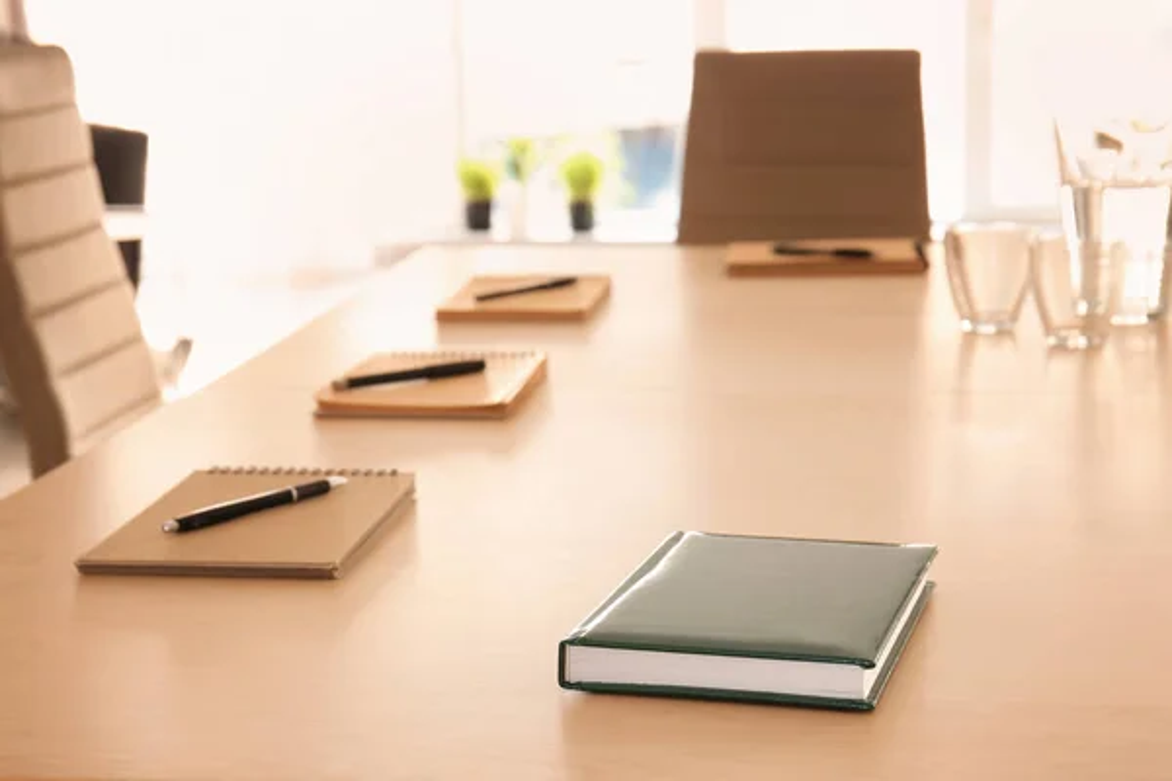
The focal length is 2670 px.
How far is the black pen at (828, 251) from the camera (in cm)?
315.7
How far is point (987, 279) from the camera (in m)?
2.668
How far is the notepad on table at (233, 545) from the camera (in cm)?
199.6
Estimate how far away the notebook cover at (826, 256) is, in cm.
310.0
